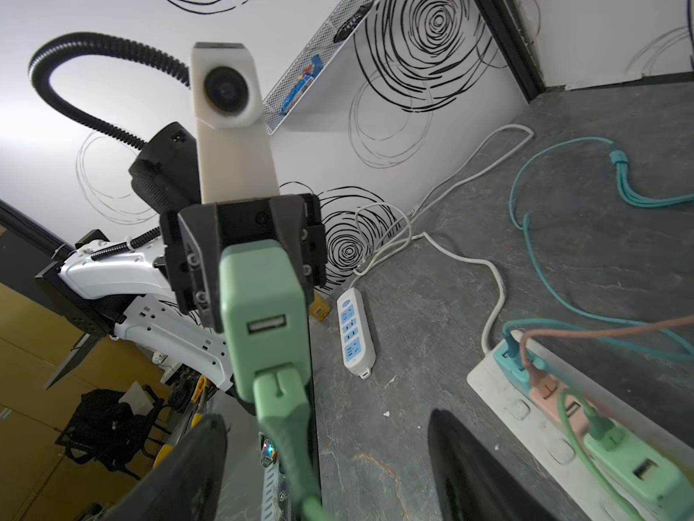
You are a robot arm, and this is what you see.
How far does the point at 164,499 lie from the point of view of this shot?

From where the picture was taken, the point at 164,499 is about 0.060 metres away.

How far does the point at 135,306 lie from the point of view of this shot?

From where the picture was taken, the point at 135,306 is about 0.416 metres away.

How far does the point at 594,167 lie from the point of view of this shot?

From where the picture was taken, the point at 594,167 is about 0.433 metres away.

